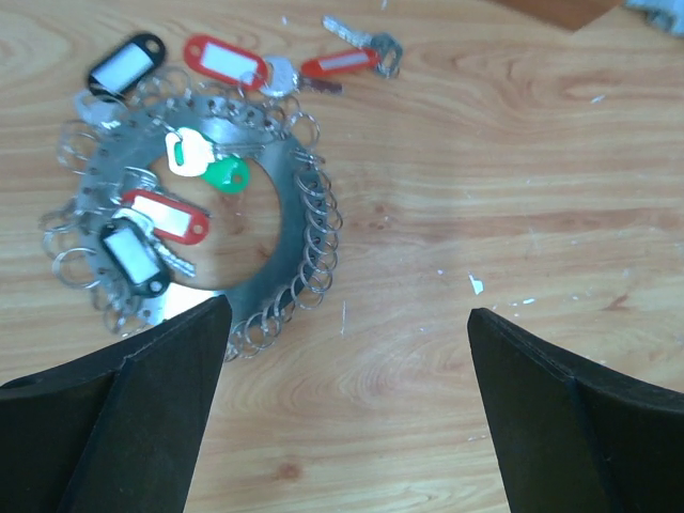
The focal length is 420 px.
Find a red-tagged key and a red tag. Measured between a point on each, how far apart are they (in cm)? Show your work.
Red-tagged key: at (210, 56), depth: about 24.1 cm
Red tag: at (347, 61), depth: about 25.2 cm
Difference across the image: about 8.0 cm
Depth difference = 25.2 - 24.1 = 1.1 cm
Straight-line distance = sqrt(difference across the image^2 + depth difference^2) = sqrt(8.0^2 + 1.1^2) = 8.1 cm
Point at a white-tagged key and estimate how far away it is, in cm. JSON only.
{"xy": [285, 80], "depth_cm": 25.1}
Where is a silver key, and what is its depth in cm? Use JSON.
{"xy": [383, 43], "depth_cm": 26.2}
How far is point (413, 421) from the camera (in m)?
0.281
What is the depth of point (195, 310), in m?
0.129
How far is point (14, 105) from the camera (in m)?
0.225
